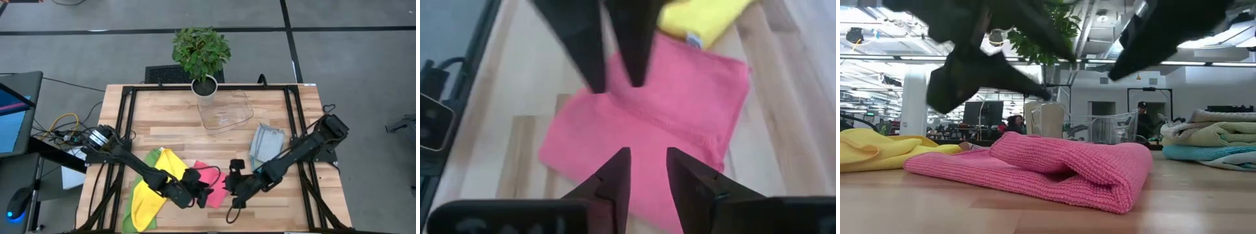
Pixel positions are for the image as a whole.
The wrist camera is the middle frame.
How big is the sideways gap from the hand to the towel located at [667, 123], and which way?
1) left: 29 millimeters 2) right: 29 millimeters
2

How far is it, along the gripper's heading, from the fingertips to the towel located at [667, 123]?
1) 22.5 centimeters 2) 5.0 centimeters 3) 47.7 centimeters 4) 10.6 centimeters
4

